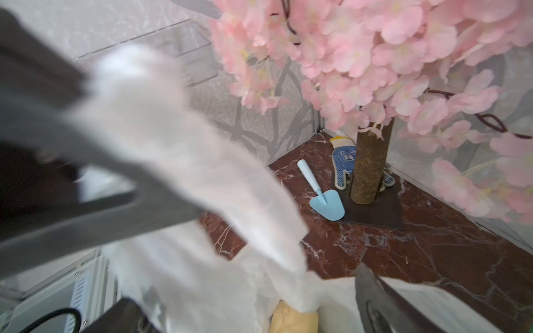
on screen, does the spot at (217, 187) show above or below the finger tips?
In the 2D image, the spot at (217, 187) is above the finger tips.
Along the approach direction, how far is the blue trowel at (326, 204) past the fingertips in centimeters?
Looks like 31.6 centimeters.
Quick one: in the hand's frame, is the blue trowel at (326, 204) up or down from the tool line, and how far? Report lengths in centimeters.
It's 19.5 centimeters down in the gripper's frame.
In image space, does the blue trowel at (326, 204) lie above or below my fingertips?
In the picture, the blue trowel at (326, 204) is above the fingertips.
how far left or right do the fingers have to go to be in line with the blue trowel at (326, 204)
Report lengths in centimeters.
Looks like 16.1 centimeters to the right.
